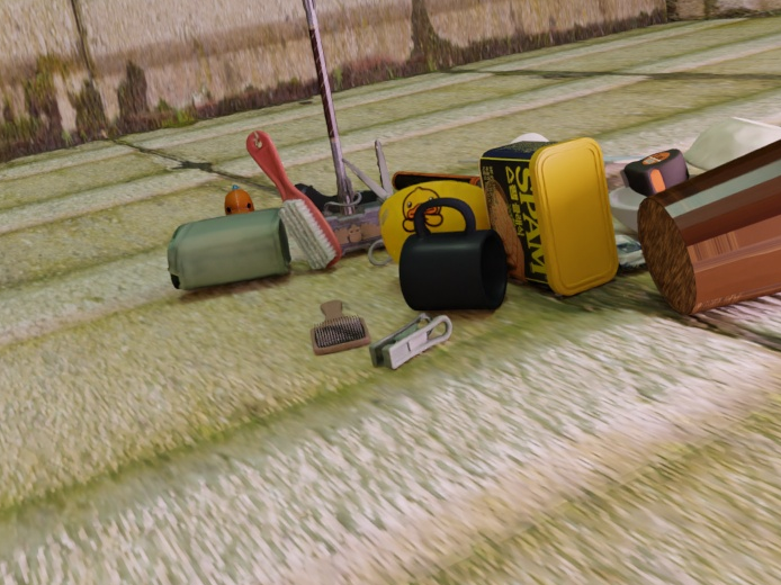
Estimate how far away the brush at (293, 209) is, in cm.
112.9
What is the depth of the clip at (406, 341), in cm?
84.5
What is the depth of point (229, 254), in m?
1.103
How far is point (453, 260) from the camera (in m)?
0.890
